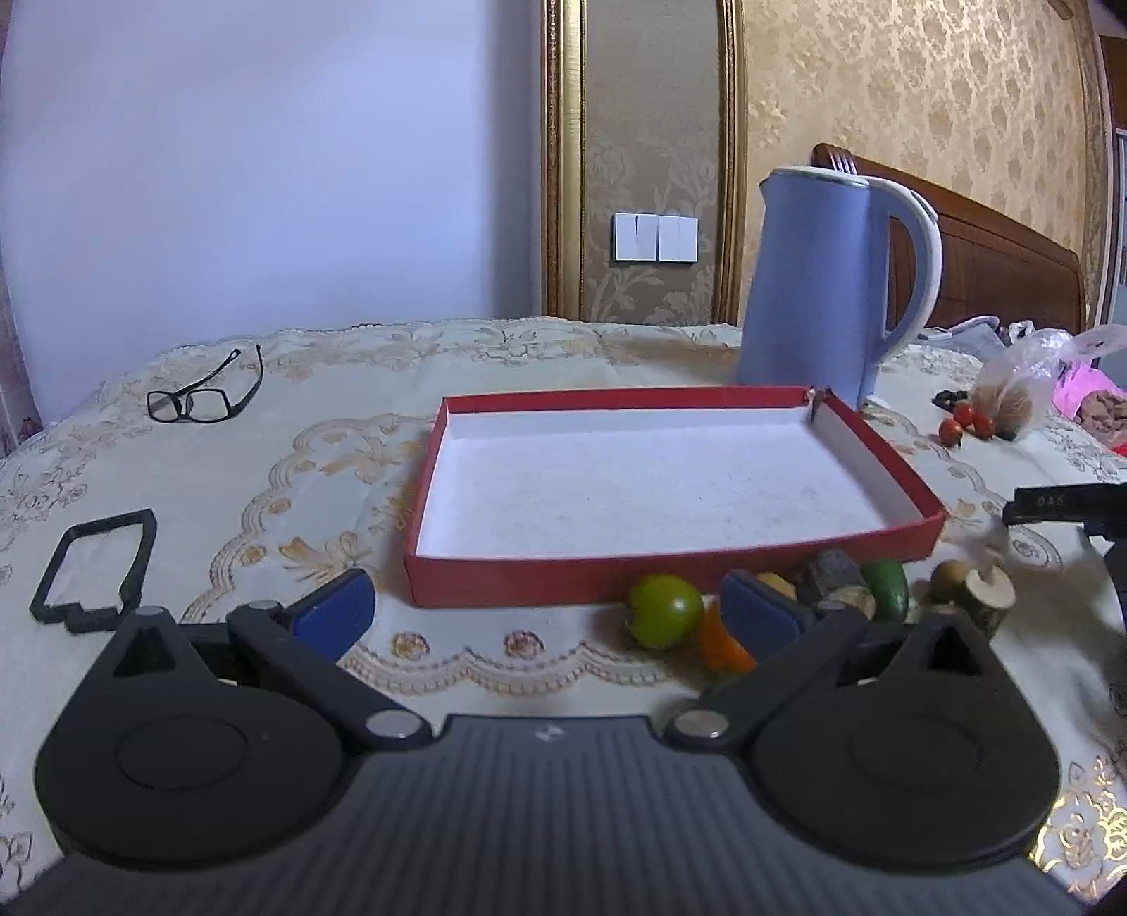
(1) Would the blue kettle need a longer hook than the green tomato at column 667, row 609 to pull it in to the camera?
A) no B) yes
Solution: B
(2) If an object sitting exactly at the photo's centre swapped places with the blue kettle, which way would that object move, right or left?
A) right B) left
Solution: A
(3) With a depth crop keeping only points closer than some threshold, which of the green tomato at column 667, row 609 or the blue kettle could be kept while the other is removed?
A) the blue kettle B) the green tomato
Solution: B
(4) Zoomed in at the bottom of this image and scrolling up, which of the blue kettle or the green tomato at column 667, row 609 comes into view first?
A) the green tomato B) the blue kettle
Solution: A
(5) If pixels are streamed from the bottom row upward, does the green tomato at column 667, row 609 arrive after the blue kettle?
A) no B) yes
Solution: A
